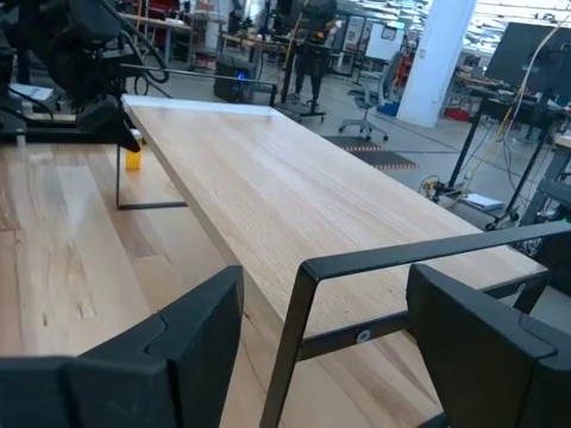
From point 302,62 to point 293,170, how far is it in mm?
4782

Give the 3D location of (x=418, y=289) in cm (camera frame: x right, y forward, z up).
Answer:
(3.4, 9.6, -1.9)

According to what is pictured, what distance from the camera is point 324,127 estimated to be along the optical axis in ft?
16.08

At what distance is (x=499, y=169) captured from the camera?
3.67 metres

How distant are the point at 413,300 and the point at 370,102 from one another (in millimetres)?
5640

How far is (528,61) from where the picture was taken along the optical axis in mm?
2724

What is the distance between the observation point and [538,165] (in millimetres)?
3257

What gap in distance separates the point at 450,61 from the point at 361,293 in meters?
5.49

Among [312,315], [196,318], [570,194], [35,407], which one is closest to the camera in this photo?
[35,407]

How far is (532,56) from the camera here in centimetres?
271.1

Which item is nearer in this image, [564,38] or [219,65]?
[564,38]

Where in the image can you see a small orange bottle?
(130, 157)

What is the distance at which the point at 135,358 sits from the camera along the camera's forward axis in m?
0.06

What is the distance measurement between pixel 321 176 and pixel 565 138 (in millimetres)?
2902

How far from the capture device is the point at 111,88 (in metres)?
0.48

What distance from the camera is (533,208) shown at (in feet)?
8.79

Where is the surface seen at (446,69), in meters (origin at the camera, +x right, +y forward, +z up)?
(2.112, 4.939, 1.893)

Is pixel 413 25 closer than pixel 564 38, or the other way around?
pixel 564 38
